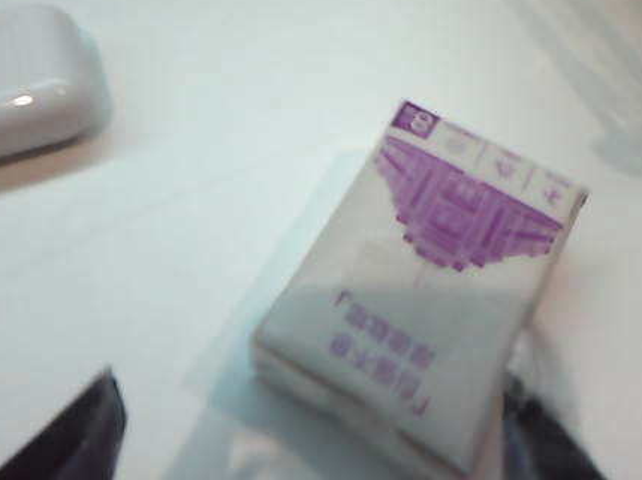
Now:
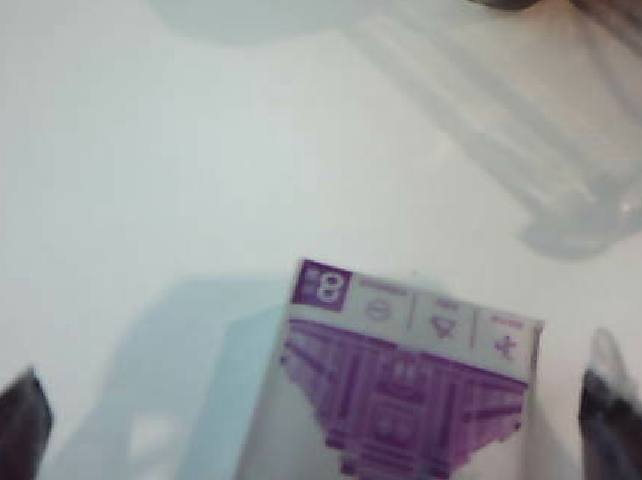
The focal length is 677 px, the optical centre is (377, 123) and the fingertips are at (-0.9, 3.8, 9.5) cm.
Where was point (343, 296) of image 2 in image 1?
[430, 130]
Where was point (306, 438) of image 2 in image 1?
[381, 212]
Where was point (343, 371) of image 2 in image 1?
[419, 177]
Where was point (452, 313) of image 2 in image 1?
[514, 162]
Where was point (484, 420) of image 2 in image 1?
[520, 239]
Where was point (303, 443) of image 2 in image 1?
[378, 215]
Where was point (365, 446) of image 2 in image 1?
[424, 228]
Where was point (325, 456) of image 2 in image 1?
[393, 226]
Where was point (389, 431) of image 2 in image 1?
[445, 224]
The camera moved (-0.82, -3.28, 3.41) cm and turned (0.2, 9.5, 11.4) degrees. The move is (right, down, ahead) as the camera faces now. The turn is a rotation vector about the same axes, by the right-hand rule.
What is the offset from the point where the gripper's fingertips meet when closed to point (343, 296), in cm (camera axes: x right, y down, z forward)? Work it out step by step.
In image 1: (430, 130)
Lens distortion: small
Without the rotation = (430, 130) rotated by (-0.2, -9.5, -11.4) degrees = (319, 133)
Disparity in y = 133 − 296 = -163 px
Pixels from centre = 133 − 123 = 10 px
Depth = (focal length × move down − pixels from centre × move ahead) ÷ disparity = (677 × (-3.28) − 10 × 3.41) ÷ (-163) = (-2220.56 − 34.1) ÷ (-163) = -2254.66 ÷ (-163) = 13.8 cm
Right of the camera = (x − centre x) × depth ÷ focal length = (343 − 377) × 13.8 ÷ 677 = -0.7 cm
Down from the camera = (y − centre y) × depth ÷ focal length = (296 − 123) × 13.8 ÷ 677 = 3.5 cm
Offset = (right, down, depth) − fingertips = (-0.7, 3.5, 13.8) − (-0.9, 3.8, 9.5) = (0.2, -0.3, 4.3) cm
Between the fingers? no
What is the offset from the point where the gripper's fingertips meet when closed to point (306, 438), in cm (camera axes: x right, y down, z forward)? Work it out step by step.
In image 1: (381, 212)
Lens distortion: small
Without the rotation = (381, 212) rotated by (-0.2, -9.5, -11.4) degrees = (287, 224)
Disparity in y = 224 − 438 = -214 px
Pixels from centre = 224 − 123 = 101 px
Depth = (focal length × move down − pixels from centre × move ahead) ÷ disparity = (677 × (-3.28) − 101 × 3.41) ÷ (-214) = (-2220.56 − 344.41) ÷ (-214) = -2564.97 ÷ (-214) = 12.0 cm
Right of the camera = (x − centre x) × depth ÷ focal length = (306 − 377) × 12.0 ÷ 677 = -1.3 cm
Down from the camera = (y − centre y) × depth ÷ focal length = (438 − 123) × 12.0 ÷ 677 = 5.6 cm
Offset = (right, down, depth) − fingertips = (-1.3, 5.6, 12.0) − (-0.9, 3.8, 9.5) = (-0.4, 1.8, 2.5) cm
Between the fingers? no
